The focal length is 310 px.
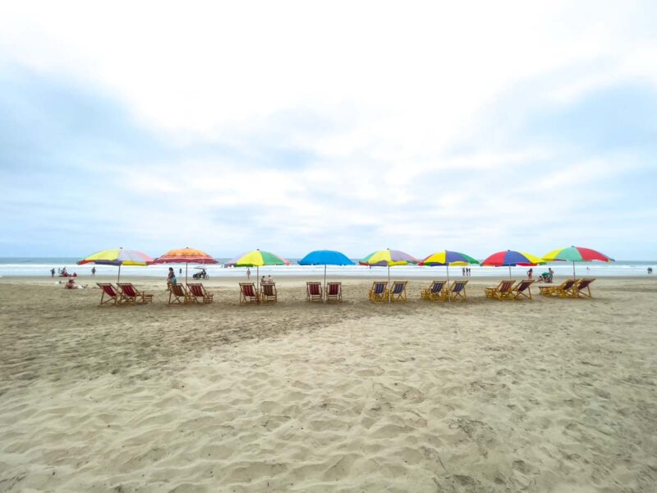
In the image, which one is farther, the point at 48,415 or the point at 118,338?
the point at 118,338

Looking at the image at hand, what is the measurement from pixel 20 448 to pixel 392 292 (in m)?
11.0

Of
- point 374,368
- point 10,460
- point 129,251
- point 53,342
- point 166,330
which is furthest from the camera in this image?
point 129,251

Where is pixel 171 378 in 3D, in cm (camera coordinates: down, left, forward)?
(190, 226, 444)

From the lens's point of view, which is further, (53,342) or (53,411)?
(53,342)

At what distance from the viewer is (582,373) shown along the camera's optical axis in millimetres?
4633

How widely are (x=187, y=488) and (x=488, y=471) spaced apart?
2.45 m

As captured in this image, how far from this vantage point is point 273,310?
10.6 metres

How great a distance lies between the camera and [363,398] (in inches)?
152

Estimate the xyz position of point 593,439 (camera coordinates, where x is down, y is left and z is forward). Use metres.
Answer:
(1.91, -2.62, 3.05)

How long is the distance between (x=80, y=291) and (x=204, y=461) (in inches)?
712

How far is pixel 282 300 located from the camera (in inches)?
522

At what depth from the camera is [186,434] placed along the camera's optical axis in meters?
3.10

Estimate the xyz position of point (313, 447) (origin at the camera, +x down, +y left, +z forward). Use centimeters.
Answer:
(189, 14, 291)

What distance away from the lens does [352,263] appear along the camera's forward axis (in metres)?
10.9

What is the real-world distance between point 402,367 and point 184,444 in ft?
10.4

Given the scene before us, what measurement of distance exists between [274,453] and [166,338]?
489 cm

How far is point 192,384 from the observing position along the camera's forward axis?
13.9ft

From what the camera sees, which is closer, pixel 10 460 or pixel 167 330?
pixel 10 460

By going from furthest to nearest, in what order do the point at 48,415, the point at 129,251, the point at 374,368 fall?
the point at 129,251 → the point at 374,368 → the point at 48,415

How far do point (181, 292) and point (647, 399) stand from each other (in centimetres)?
1222

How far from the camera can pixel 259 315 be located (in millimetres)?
9445

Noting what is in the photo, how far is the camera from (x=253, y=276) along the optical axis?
35.0m
